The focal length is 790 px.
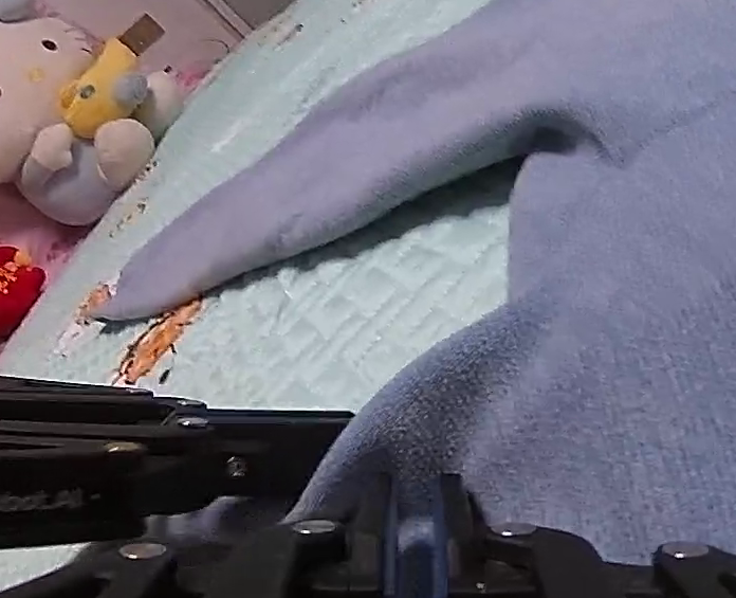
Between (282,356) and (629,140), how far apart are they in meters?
0.167

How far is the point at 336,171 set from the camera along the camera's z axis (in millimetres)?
382

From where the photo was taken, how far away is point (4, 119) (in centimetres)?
140.9

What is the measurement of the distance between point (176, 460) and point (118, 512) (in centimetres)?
2.0

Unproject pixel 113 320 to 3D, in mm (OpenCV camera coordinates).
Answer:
(-207, 17, 620)

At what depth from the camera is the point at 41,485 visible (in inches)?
6.52

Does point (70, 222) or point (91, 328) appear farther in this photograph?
point (70, 222)

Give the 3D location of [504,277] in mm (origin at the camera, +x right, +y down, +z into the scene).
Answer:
(38, -6, 218)

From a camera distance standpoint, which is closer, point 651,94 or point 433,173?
point 651,94

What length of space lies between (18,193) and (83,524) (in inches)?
61.81

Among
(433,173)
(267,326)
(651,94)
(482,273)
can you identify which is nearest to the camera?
(651,94)

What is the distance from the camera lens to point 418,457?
0.166 metres

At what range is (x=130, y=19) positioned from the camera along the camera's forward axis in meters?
2.360

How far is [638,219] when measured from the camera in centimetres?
15.8

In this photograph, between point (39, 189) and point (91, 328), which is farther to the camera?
point (39, 189)

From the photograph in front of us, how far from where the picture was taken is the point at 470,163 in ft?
0.852

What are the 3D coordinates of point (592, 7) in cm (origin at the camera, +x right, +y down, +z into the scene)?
(8.3, -10.9, 27.3)

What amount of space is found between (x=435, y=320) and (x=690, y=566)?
15.3 cm

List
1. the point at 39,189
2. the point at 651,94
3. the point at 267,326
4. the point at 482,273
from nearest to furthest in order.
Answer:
the point at 651,94 < the point at 482,273 < the point at 267,326 < the point at 39,189

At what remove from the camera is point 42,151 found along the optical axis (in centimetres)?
144.4

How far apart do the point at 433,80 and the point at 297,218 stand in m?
0.094

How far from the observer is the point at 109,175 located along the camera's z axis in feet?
4.840

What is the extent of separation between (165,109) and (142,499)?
57.97 inches
